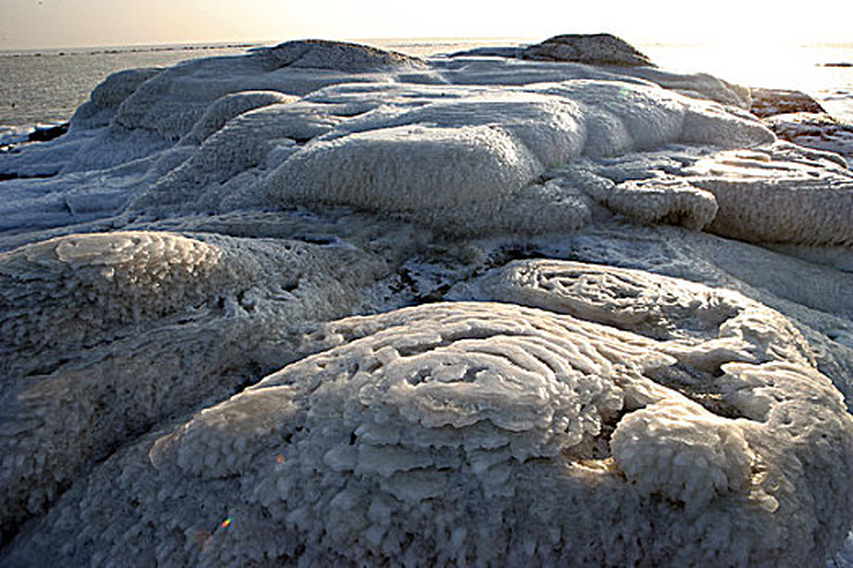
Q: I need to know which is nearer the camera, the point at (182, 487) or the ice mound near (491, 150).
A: The point at (182, 487).
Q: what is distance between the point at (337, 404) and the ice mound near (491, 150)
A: 1.57 meters.
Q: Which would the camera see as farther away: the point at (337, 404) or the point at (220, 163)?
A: The point at (220, 163).
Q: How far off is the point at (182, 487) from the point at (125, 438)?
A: 0.32 meters.
